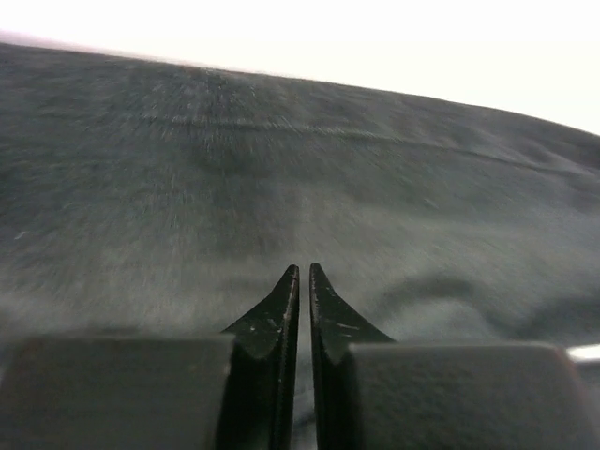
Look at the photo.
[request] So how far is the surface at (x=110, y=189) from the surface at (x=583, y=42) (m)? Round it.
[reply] 0.21 m
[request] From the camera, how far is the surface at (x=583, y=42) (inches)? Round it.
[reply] 6 in
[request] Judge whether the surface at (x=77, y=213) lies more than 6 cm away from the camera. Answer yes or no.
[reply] yes
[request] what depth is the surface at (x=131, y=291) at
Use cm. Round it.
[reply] 16 cm
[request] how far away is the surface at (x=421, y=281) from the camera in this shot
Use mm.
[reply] 187 mm
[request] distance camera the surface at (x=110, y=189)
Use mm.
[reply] 153 mm
